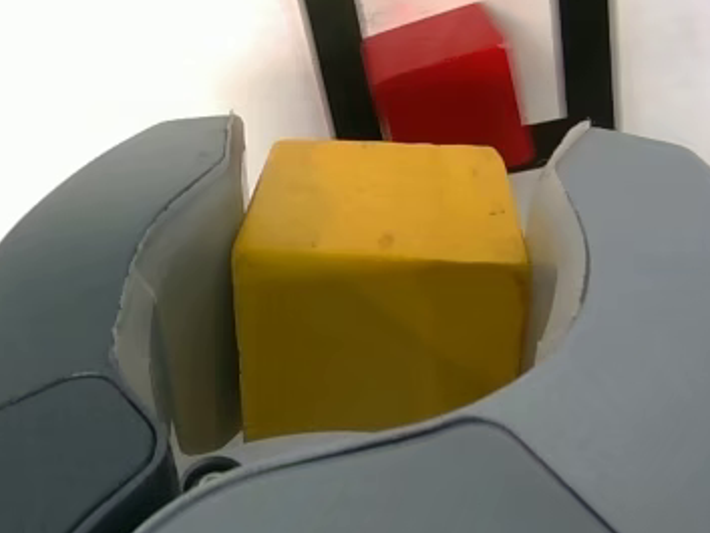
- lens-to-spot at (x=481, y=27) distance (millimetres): 242
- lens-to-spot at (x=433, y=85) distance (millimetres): 234
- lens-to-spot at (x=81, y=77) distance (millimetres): 262
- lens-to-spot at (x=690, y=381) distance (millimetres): 69
